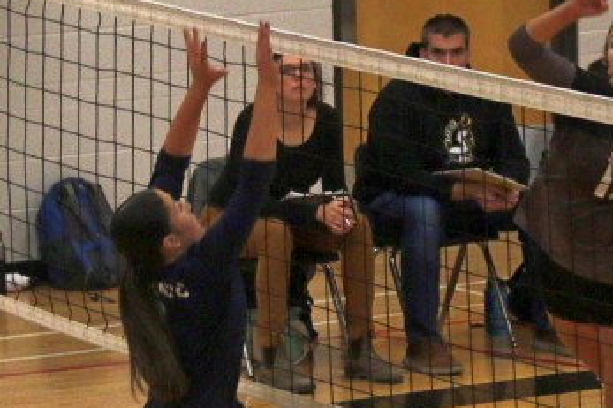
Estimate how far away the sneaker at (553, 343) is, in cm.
1898.5
